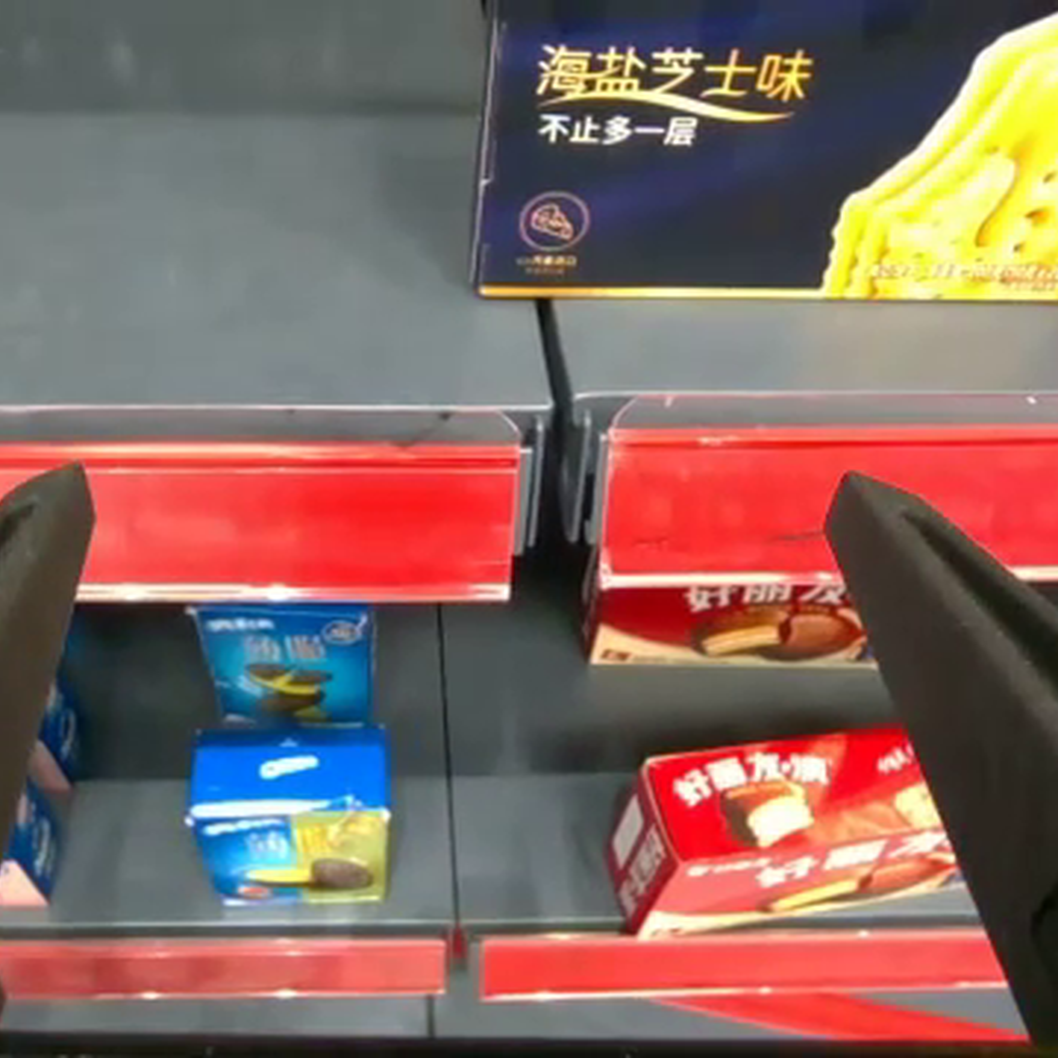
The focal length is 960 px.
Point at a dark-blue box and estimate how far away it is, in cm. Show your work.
Position in the image: (289, 792)
Edges: (189, 817), (389, 814)
Apparent span = √((389 − 189)² + (817 − 814)²) = 200 px
Real span ≈ 10.2 cm
Depth = focal length × real span ÷ apparent span = 960 × 10.2 ÷ 200 = 49.0 cm
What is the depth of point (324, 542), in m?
0.260
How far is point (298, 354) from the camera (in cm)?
26.4
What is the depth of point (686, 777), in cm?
52.3
